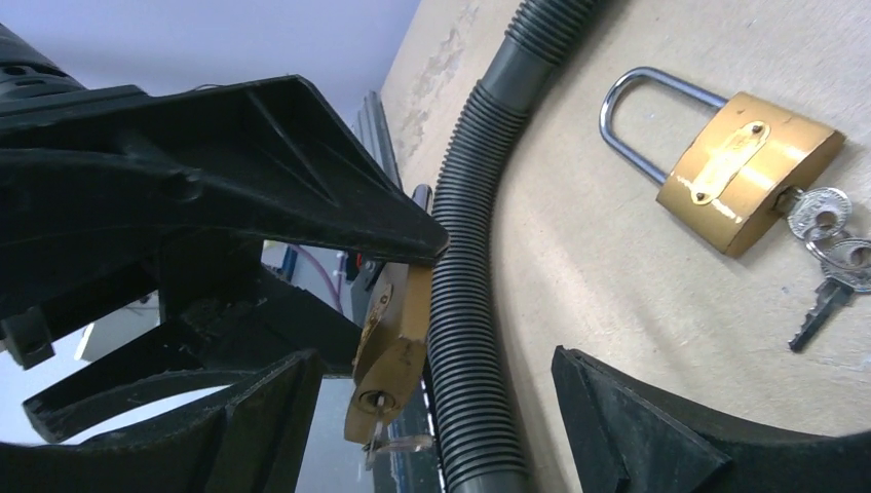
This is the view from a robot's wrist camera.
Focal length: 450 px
Q1. what's the forward distance to the brass padlock at (760,153) from the fingertips along the gripper's pointing direction
A) 0.03 metres
B) 0.07 metres
A1. B) 0.07 metres

Q2. lateral delta fingertips to the brass padlock at (760,153)
A) left: 0.13 metres
B) right: 0.13 metres
A2. B) right: 0.13 metres

